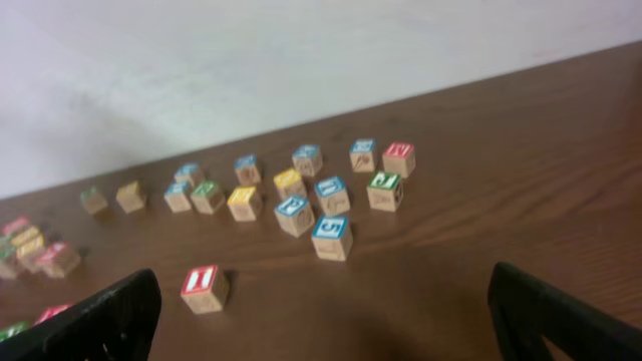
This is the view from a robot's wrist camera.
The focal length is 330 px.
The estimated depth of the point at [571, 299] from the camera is 2.8 inches.
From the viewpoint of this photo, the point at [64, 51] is 20.9 inches away.
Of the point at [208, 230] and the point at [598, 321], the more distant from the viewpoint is the point at [208, 230].
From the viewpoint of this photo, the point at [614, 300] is 8.9 inches away.
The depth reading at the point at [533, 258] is 10.5 inches.
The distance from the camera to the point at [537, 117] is 17.3 inches.
